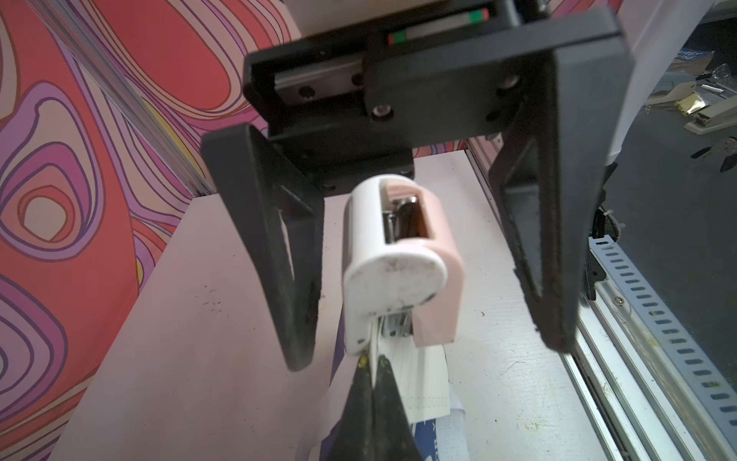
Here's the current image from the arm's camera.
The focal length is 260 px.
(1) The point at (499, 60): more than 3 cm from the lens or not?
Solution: Yep
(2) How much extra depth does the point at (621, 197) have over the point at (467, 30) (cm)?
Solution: About 37.9 cm
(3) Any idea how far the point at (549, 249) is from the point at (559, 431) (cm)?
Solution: About 32.8 cm
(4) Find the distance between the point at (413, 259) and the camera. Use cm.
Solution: About 6.7 cm
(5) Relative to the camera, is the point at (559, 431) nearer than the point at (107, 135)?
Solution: Yep
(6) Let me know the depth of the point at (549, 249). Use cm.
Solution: About 8.2 cm
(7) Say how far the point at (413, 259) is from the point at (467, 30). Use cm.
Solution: About 6.6 cm
